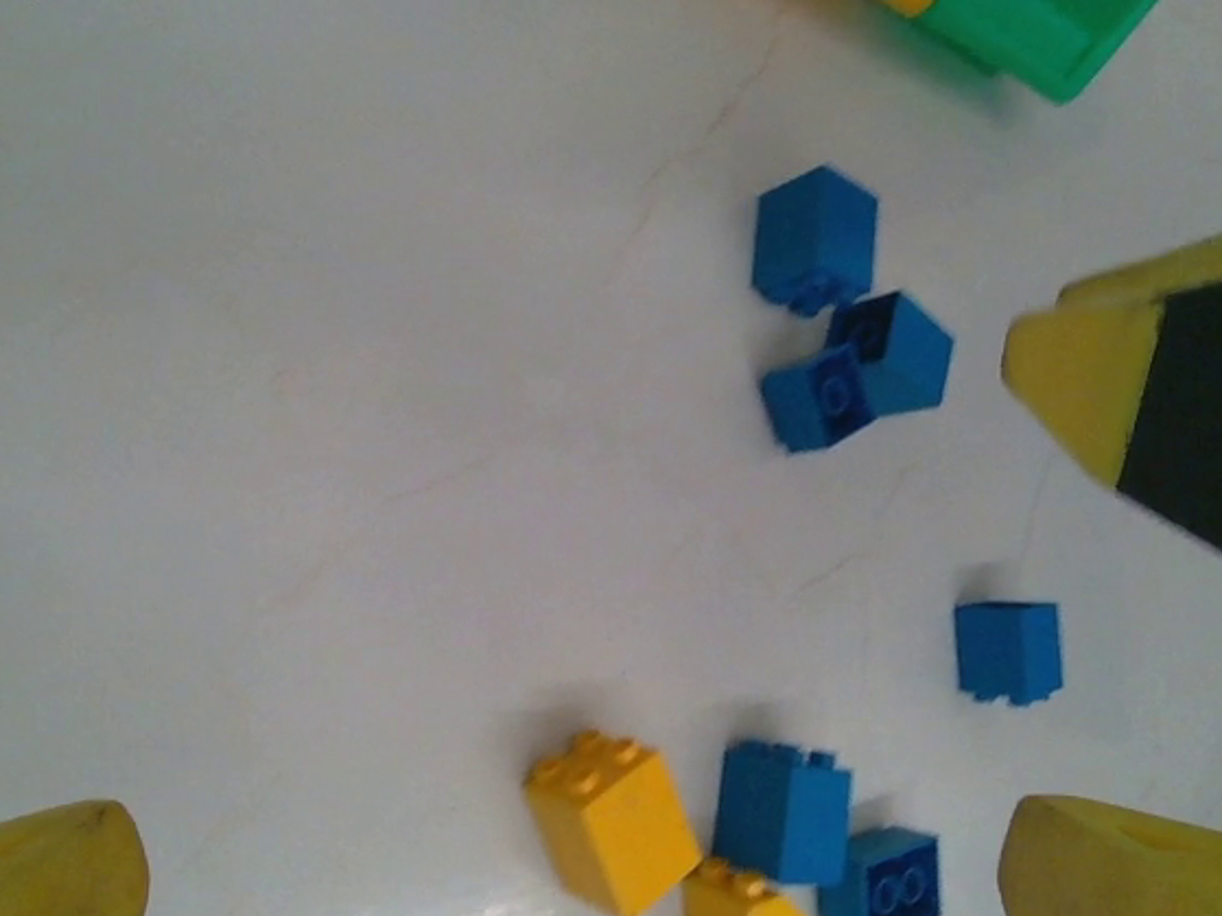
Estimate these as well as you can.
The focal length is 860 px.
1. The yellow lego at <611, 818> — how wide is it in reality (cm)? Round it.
Probably around 4 centimetres.
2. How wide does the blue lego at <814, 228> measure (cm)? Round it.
Probably around 4 centimetres.
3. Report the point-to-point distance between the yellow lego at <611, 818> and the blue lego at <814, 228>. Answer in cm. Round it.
About 21 centimetres.
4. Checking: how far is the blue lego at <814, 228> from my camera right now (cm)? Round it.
Around 30 centimetres.
